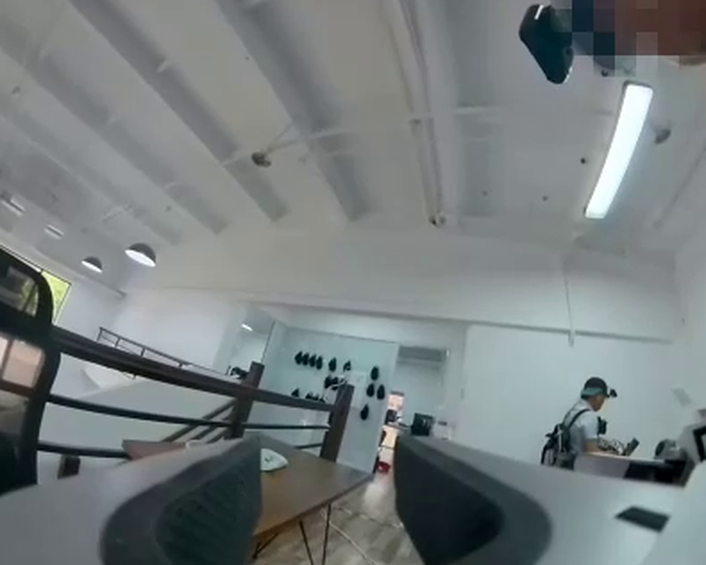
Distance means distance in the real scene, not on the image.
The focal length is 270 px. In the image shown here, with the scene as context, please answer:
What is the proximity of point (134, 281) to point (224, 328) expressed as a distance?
384.4 centimetres

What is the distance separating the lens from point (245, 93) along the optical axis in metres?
2.541

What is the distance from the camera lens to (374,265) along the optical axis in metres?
3.486

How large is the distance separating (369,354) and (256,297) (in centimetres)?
236.2

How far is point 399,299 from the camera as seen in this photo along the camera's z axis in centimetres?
314.3

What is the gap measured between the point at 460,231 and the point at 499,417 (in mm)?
2209

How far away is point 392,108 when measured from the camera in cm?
245.5

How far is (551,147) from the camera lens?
7.184 feet

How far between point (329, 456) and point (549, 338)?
2.581m

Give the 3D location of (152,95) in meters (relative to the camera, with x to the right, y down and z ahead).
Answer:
(-2.428, -2.427, 2.512)

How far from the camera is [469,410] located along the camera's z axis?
2.356m

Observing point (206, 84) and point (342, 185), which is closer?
point (206, 84)

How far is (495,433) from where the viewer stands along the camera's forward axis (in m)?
2.172

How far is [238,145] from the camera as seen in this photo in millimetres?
3278

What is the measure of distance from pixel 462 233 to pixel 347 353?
307.4 centimetres

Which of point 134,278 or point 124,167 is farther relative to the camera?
point 134,278

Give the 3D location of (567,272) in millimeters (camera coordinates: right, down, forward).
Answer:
(2407, -153, 2627)

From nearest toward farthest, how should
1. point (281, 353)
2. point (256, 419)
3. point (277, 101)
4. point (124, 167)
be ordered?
1. point (277, 101)
2. point (124, 167)
3. point (256, 419)
4. point (281, 353)

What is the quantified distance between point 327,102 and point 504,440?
375.9cm

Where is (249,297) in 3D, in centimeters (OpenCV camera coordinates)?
(-160.4, 22.1, 396.5)

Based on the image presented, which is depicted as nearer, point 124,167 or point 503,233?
point 503,233

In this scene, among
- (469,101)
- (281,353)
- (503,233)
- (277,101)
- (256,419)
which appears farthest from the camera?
(281,353)

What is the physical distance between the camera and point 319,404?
2.197 m
